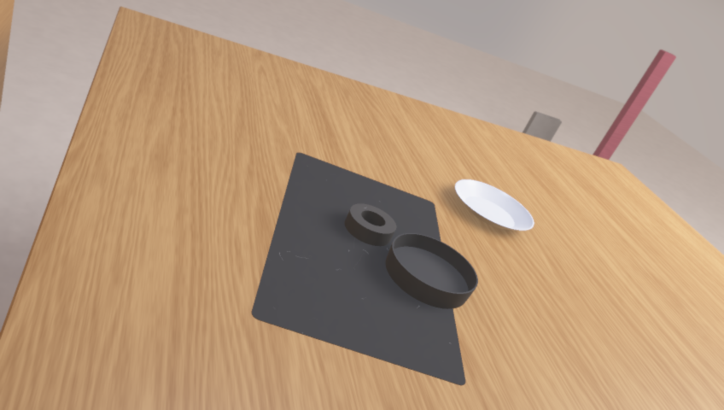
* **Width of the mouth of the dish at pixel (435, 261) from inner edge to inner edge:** 10.4 centimetres
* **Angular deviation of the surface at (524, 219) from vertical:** 55 degrees
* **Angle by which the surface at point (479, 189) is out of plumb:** 56 degrees
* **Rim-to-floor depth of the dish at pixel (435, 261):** 1.8 centimetres
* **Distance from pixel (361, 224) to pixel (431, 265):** 9.7 centimetres
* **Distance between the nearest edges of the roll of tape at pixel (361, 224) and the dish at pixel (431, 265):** 1.1 centimetres
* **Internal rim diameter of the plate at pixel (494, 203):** 12.9 centimetres
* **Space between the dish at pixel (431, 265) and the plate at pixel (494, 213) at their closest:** 15.3 centimetres
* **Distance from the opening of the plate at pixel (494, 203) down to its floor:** 1.6 centimetres
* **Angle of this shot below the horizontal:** 27 degrees
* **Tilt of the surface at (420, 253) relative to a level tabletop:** 1 degree
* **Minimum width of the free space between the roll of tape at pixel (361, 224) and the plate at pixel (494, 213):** 17.5 centimetres
